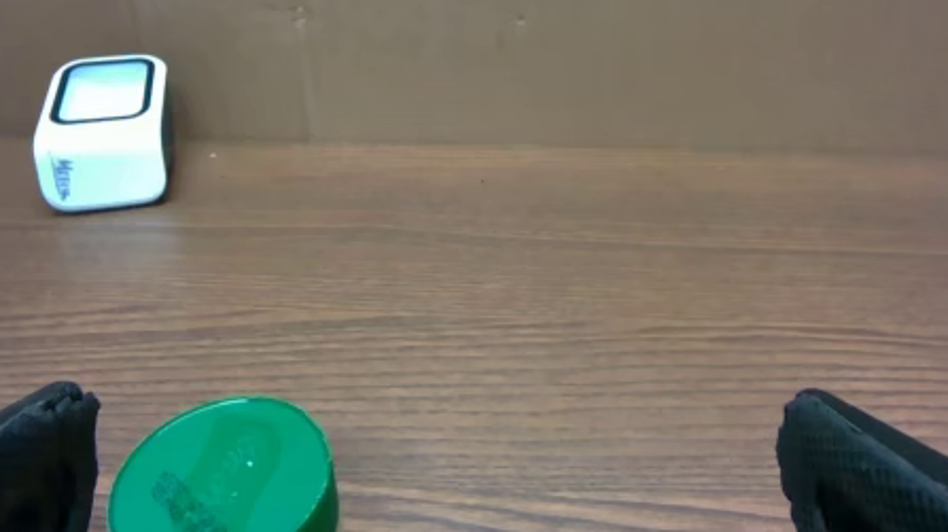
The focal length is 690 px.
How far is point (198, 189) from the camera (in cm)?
56.0
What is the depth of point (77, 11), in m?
0.615
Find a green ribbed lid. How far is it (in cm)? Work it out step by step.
Location: (225, 482)
Opposite edges: (117, 475), (334, 475)
Apparent size = 334 - 117 = 217 px
Physical size ≈ 6.6 cm
Distance = focal length * physical size / apparent size = 690 * 6.6 / 217 = 21.0 cm
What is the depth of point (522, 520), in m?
0.287
